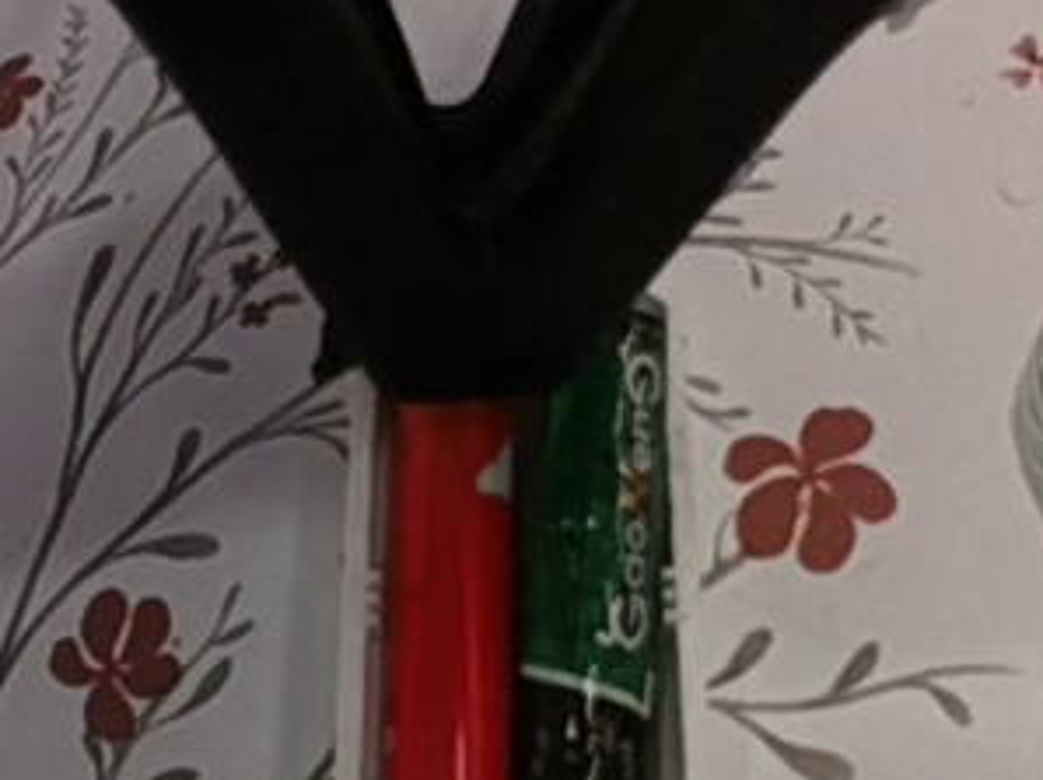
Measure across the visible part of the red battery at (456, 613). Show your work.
Real size ~ 1.0 cm
Endpoints: (386, 613), (512, 613)
Apparent size = 512 - 386 = 126 px
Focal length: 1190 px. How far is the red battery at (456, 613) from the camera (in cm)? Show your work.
Depth = focal length * real size / apparent size = 1190 * 1.0 / 126 = 9.4 cm
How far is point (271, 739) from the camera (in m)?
0.114
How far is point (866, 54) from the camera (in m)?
0.141
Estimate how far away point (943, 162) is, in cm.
13.3
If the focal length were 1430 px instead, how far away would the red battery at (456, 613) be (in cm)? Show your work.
Depth = focal length * real size / apparent size = 1430 * 1.0 / 126 = 11.3 cm
